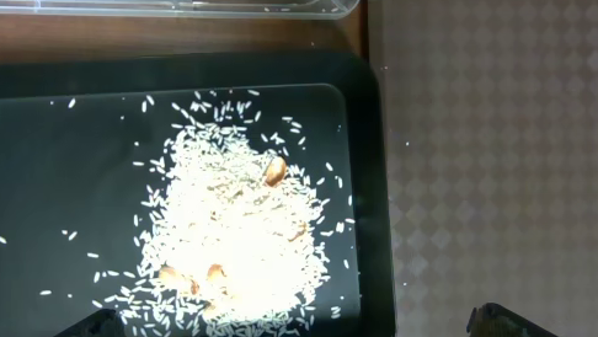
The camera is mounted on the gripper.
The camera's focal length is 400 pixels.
**In the actual world, the spot at (453, 255) is how far from the spot at (550, 325)? Give it in centimetres.**
Approximately 9.1 centimeters.

**So how far away from us is the spot at (550, 325) in this picture? Give it in centimetres.**
Approximately 28.1 centimeters.

**How far is the spot at (570, 171) from me, looking through this camera? Give it in centimetres.**
Approximately 28.8 centimeters.

**60 centimeters — is the spot at (308, 260) closer than that to the camera? (Y/N)**
Y.

**what's the real distance the spot at (342, 37) to the spot at (308, 260)
Give it in centimetres.**
Approximately 14.9 centimeters.

**Tell me the distance between the camera and the spot at (453, 255). Give it in centimetres.**
Approximately 27.3 centimeters.

